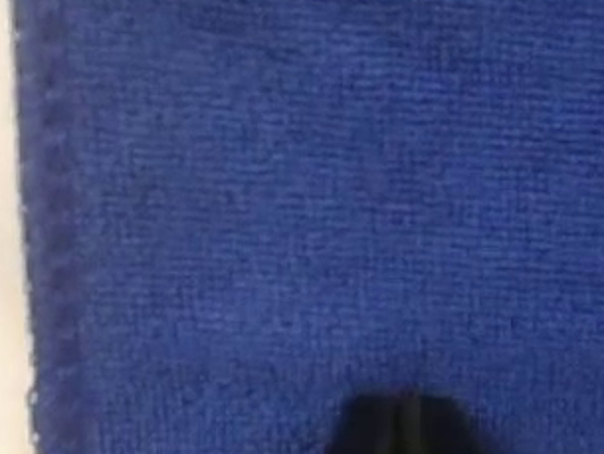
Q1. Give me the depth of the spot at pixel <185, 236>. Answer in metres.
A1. 0.110 metres.

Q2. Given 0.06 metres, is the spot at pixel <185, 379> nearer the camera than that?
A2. No.

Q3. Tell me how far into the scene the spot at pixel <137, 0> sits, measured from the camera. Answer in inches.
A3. 4.1 inches.

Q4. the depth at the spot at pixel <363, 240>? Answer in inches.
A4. 4.3 inches.

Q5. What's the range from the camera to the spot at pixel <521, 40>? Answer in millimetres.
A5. 105 millimetres.

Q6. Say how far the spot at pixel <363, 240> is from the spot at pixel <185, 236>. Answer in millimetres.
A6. 20 millimetres.

